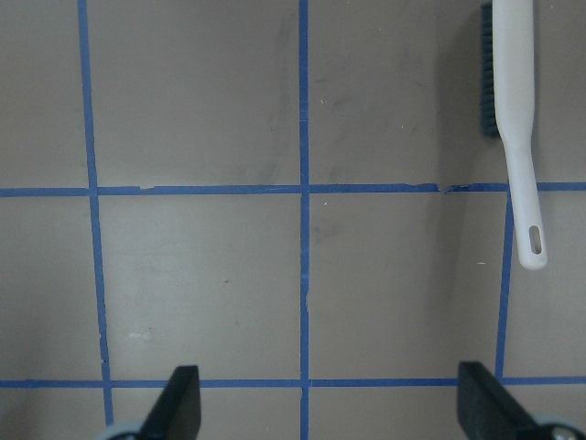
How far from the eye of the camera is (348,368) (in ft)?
1.708

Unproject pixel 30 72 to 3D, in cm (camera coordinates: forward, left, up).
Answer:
(47.1, 30.0, 16.1)

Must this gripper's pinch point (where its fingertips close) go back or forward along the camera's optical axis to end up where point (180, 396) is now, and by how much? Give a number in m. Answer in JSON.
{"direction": "back", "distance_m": 0.037}

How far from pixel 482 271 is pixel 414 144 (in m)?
0.172

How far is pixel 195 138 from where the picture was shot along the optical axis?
18.98 inches

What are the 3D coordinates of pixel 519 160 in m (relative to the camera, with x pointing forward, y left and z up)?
(0.421, -0.220, 0.056)

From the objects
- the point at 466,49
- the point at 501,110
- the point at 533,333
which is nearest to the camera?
the point at 501,110

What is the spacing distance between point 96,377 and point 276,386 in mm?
224

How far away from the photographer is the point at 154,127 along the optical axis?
0.480 m

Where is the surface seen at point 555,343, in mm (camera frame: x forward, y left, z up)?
(515, -314, -154)

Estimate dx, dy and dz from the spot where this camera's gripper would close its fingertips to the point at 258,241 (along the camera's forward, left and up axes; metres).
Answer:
(0.339, 0.058, 0.031)

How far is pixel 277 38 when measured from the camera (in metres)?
0.466

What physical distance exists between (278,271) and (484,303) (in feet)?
0.822

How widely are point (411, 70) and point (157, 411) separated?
0.447 m

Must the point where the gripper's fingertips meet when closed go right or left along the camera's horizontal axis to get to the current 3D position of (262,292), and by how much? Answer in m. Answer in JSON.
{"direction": "left", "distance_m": 0.054}

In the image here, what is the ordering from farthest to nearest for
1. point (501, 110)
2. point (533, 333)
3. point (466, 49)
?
point (533, 333), point (466, 49), point (501, 110)

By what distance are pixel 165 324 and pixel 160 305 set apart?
0.93 inches

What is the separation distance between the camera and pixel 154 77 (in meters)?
0.472

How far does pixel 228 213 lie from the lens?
495 millimetres

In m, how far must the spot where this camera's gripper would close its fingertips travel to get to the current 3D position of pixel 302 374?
0.386

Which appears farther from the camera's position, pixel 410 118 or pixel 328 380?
pixel 328 380

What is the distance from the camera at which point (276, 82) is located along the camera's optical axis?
0.473 m

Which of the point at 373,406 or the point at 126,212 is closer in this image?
the point at 126,212

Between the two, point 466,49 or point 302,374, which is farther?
point 302,374

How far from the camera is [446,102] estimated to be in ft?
1.558

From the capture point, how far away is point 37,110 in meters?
0.477
